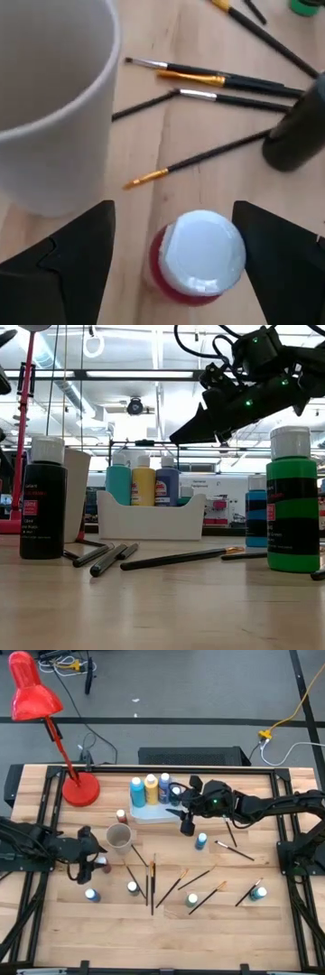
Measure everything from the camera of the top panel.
<question>From this vantage point, how far off is the red bottle at (197, 257), in millimeters? No need to be exact. Write numbers in words.</question>
<answer>Ninety-four millimetres.</answer>
<question>Alignment to the red bottle at (197, 257), two components please: lateral and vertical. Answer in millimeters. No need to be exact. Write numbers in words.</question>
<answer>Five millimetres to the right / five millimetres down.</answer>
